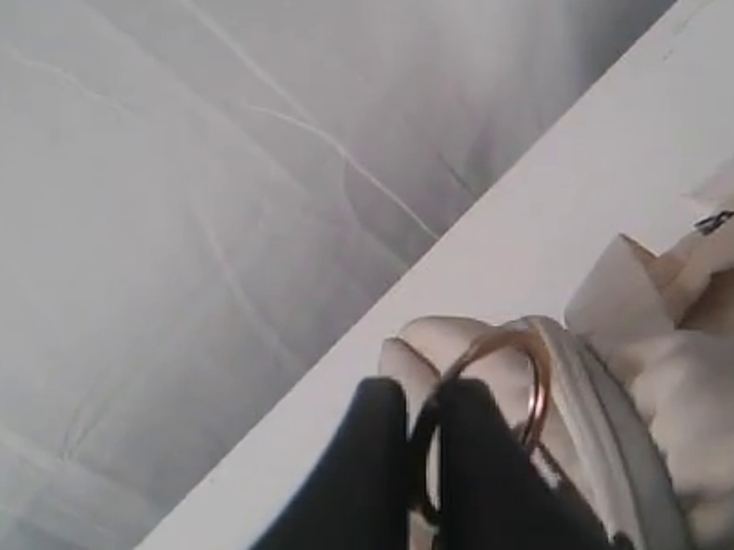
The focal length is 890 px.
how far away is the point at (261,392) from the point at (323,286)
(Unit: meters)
0.101 meters.
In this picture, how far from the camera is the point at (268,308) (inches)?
28.0 inches.
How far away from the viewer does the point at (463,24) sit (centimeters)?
66.4 centimeters.
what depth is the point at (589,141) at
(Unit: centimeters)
62.7 centimeters.
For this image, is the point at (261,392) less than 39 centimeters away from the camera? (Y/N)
N.
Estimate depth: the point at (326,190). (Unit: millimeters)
685 millimeters.
